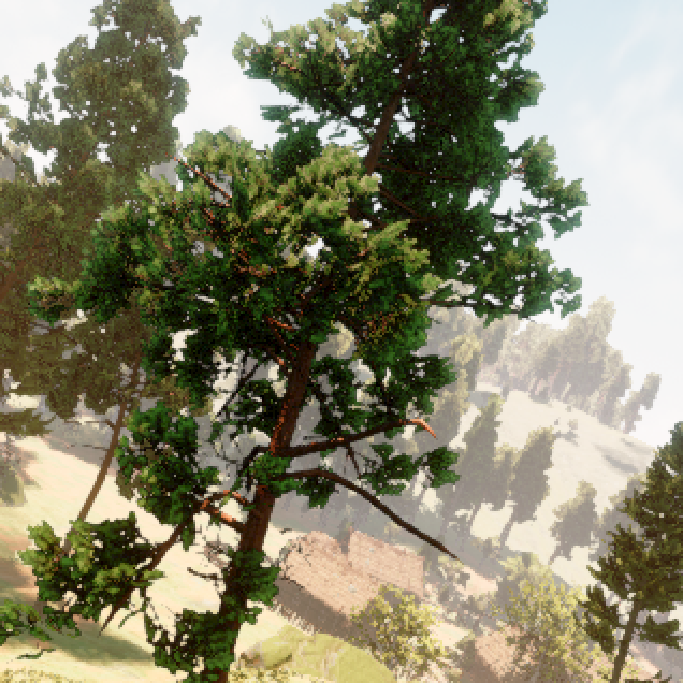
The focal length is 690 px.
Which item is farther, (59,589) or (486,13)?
(486,13)

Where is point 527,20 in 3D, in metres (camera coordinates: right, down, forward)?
(3.05, -5.50, 12.27)

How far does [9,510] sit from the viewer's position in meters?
70.2

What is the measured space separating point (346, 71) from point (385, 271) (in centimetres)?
591

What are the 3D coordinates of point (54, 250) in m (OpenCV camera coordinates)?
(-17.56, -5.66, 39.63)

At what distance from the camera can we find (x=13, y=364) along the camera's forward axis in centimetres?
4928

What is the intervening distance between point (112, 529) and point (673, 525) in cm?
3480

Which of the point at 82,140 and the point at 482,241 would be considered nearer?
the point at 482,241

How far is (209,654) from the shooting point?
9833mm

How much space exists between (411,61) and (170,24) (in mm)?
35751

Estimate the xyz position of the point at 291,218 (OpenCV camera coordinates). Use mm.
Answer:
(-722, -1648, 9031)

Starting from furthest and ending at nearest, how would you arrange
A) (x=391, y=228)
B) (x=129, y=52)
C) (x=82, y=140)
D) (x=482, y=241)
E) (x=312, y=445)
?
(x=129, y=52) → (x=82, y=140) → (x=482, y=241) → (x=312, y=445) → (x=391, y=228)

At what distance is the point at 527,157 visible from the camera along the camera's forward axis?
12.7 m

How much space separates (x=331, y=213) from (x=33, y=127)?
3883cm

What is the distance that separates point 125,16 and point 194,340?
37435mm

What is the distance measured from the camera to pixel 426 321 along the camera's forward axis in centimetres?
1033

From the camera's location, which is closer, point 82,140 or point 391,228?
point 391,228

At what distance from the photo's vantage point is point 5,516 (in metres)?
68.3

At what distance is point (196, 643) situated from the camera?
981cm

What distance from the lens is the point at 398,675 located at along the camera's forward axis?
80.4 metres

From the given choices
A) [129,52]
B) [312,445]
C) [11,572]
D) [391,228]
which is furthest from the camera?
[11,572]

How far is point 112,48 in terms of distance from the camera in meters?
42.2

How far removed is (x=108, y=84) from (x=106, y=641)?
125 feet
